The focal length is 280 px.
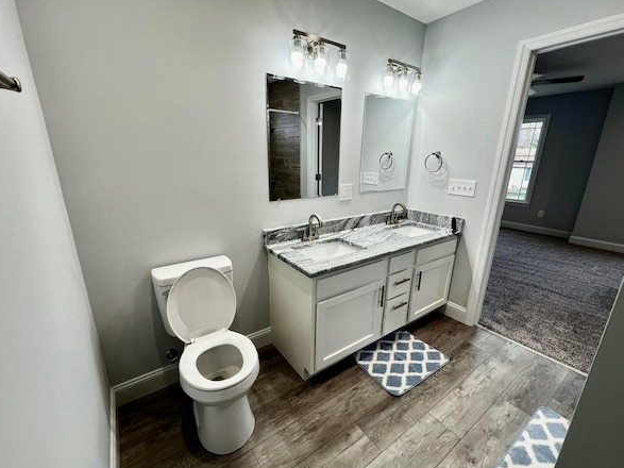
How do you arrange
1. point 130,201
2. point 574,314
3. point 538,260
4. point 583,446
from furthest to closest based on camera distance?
point 538,260 → point 574,314 → point 130,201 → point 583,446

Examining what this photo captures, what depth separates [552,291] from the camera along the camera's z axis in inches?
120

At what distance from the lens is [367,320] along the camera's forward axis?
75.0 inches

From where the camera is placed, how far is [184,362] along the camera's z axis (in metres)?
1.35

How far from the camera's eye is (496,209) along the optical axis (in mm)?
2118

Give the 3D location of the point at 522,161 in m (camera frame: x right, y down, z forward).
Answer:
(4.00, -1.38, 5.36)

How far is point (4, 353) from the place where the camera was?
530 millimetres

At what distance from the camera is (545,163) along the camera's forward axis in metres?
5.05

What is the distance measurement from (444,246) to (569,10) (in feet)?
5.26

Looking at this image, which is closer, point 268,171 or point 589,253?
point 268,171

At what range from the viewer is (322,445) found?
1418 millimetres

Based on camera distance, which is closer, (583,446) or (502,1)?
(583,446)

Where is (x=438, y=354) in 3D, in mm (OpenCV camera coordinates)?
(925, 886, 2048)

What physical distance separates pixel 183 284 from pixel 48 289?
703mm

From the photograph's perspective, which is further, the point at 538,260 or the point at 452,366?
the point at 538,260

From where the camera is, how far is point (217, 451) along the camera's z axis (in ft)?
4.46

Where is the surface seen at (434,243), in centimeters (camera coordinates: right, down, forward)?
(94, 7, 216)

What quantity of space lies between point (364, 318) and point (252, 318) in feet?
2.63

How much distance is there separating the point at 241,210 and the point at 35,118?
997mm

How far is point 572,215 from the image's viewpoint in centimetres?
483

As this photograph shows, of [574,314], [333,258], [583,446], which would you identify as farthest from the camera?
[574,314]

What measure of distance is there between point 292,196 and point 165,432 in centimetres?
156

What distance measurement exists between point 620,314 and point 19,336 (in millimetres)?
1381
